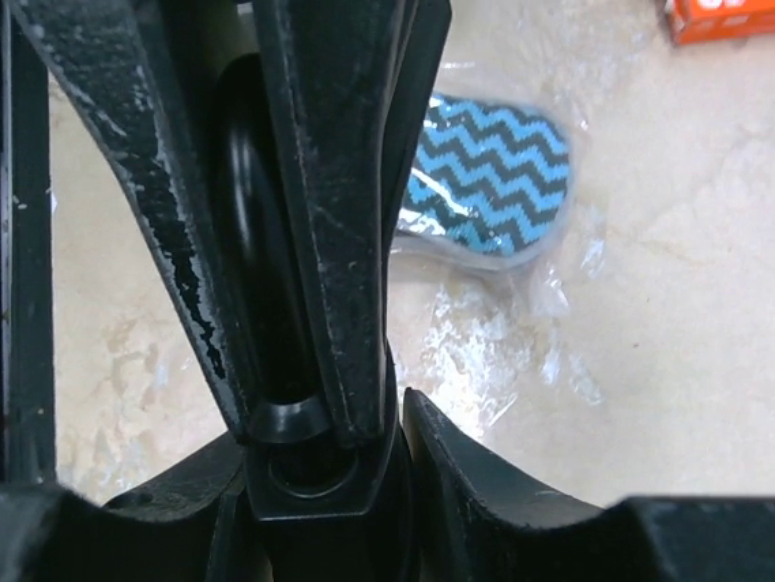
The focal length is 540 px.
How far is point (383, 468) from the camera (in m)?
0.084
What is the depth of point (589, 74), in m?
0.333
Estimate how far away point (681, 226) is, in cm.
31.6
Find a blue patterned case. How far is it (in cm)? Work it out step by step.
Location: (489, 176)
Edge pixels: (471, 252), (509, 105)
Span in pixels = √((509 - 471)² + (252 - 105)²) = 152 px
True span ≈ 7.9 cm
Distance = focal length × true span / span in pixels = 540 × 7.9 / 152 = 28.1 cm
